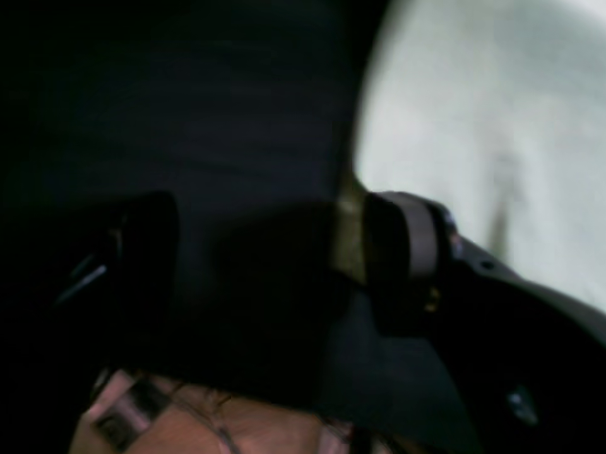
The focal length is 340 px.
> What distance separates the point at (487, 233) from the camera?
Depth: 13.7cm.
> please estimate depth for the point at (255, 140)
The camera is 12.9cm from the point at (255, 140).
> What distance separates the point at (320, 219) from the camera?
It's roughly 12.8cm from the lens.
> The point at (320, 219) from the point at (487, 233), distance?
About 6.5cm apart.
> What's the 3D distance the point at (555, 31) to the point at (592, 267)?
That's roughly 9.6cm.
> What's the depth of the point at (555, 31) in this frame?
Roughly 14.7cm from the viewpoint.
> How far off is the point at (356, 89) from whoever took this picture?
Maybe 13.7cm.
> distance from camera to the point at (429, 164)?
Approximately 13.9cm.
